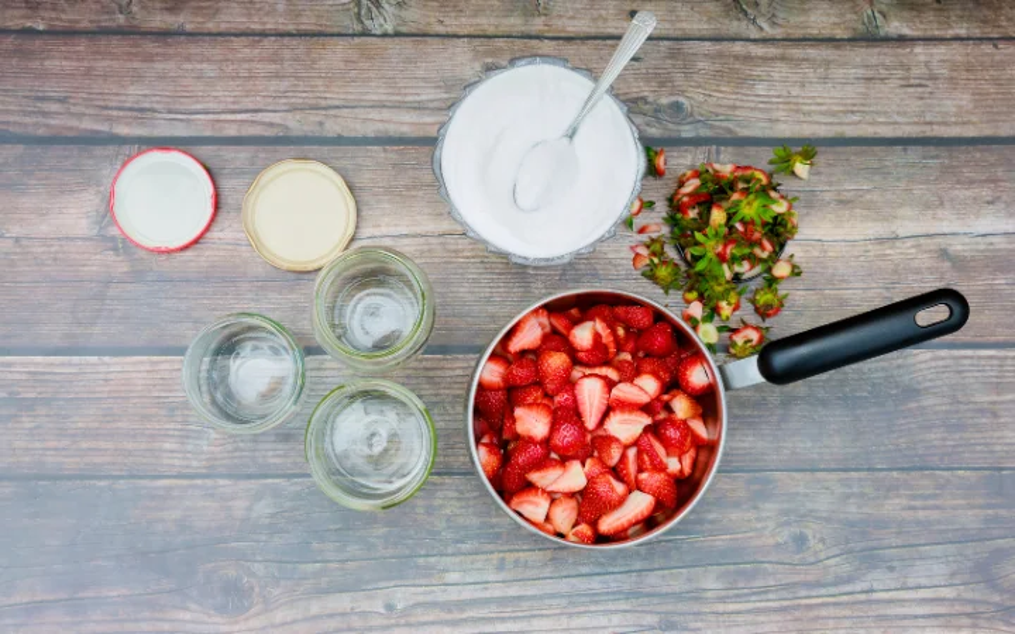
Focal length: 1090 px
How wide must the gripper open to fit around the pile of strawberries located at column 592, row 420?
Approximately 141 mm.

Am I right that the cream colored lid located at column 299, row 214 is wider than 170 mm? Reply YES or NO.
NO.

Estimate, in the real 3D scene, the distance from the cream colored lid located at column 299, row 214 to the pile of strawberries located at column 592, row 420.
Approximately 231 mm.

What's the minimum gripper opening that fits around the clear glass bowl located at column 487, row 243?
Approximately 126 mm.

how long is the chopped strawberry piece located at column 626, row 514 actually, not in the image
Approximately 38 mm.

